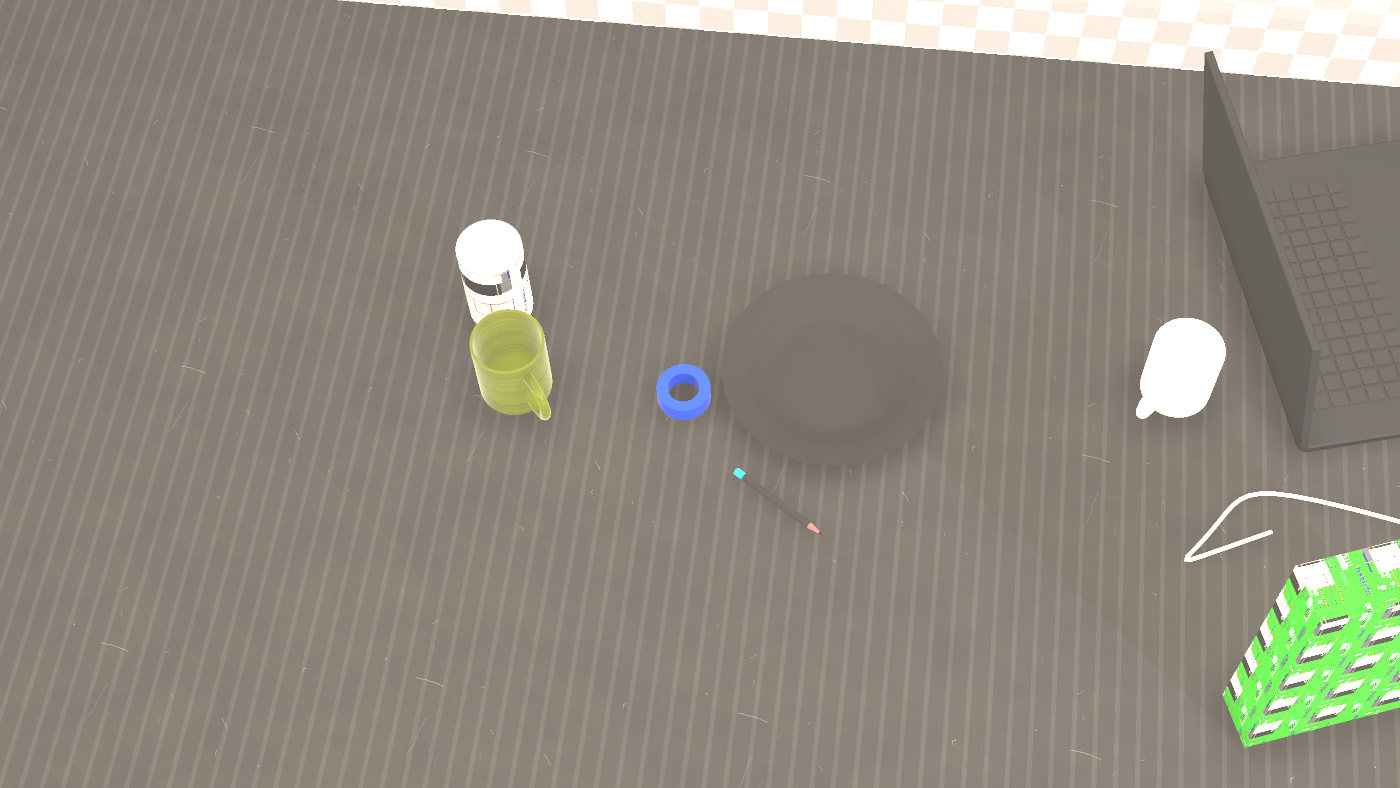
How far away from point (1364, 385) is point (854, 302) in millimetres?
515

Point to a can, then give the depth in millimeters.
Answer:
(493,269), 1953 millimeters

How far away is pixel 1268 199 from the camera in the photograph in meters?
2.10

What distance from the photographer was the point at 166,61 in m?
2.25

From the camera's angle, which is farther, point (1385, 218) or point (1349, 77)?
point (1349, 77)

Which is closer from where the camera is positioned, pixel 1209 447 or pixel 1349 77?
pixel 1209 447

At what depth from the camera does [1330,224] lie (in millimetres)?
2081

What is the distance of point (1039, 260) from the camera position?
82.08 inches

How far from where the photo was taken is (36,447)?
6.592 feet

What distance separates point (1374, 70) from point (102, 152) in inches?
59.28

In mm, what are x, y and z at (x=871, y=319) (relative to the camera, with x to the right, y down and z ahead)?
(176, -76, 2046)

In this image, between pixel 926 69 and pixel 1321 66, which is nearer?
pixel 926 69

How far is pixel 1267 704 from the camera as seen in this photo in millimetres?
1734

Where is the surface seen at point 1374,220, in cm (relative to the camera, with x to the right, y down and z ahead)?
(70.5, -18.1, 208.3)

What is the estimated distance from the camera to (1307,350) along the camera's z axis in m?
1.80

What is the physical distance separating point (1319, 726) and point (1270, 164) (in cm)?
62.5

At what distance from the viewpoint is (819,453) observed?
1.96m

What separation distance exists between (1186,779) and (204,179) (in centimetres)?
119.4
